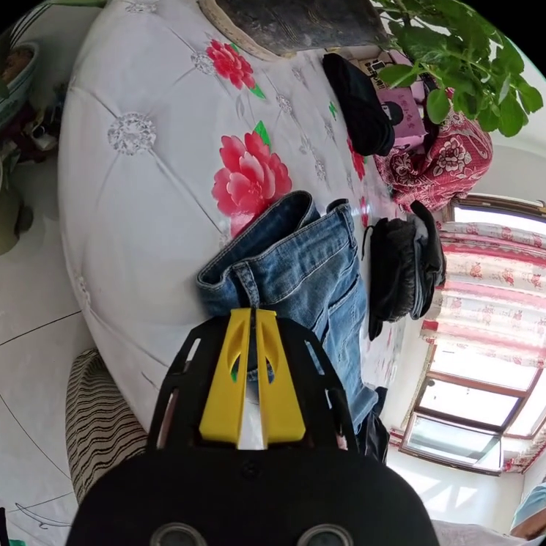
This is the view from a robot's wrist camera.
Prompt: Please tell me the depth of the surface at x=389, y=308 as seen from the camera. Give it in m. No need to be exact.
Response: Roughly 0.67 meters from the viewpoint.

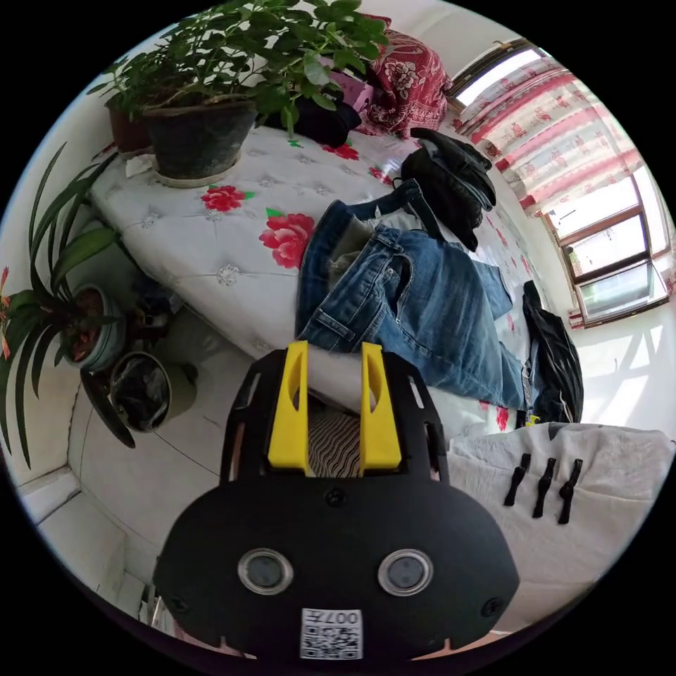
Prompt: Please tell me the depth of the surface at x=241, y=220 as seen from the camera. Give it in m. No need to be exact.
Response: Roughly 0.29 meters from the viewpoint.

